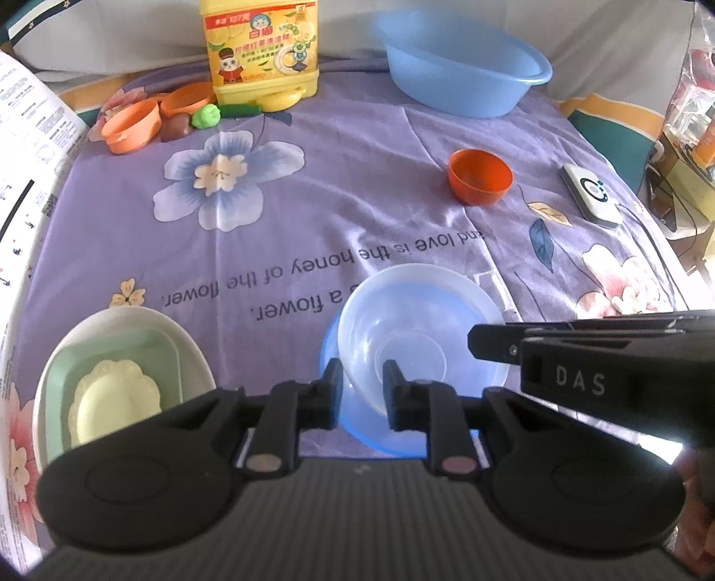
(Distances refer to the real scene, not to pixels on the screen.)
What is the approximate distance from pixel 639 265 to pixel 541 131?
25.3cm

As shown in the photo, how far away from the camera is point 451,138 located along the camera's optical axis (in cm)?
37.2

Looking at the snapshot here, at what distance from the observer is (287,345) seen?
0.227 metres

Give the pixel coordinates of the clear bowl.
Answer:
(416, 331)

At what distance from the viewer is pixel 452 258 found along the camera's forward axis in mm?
273

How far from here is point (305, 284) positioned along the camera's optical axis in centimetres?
25.3

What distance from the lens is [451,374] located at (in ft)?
0.571

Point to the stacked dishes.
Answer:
(121, 376)

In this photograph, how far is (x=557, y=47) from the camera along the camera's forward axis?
1.457 ft

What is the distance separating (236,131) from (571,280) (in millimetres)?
416

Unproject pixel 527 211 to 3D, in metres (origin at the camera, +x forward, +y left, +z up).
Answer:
(0.312, -0.177, 0.079)

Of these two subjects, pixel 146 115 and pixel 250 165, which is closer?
pixel 250 165

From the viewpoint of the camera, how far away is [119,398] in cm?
18.3

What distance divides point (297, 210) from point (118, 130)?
339mm

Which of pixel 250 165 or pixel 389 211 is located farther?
pixel 250 165

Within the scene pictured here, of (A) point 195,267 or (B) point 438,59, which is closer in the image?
(A) point 195,267

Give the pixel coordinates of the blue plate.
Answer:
[380,429]

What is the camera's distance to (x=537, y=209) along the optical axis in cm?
31.5

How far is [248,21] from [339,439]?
1.469 ft

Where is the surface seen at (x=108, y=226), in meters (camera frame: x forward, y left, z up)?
(0.279, 0.273, 0.065)
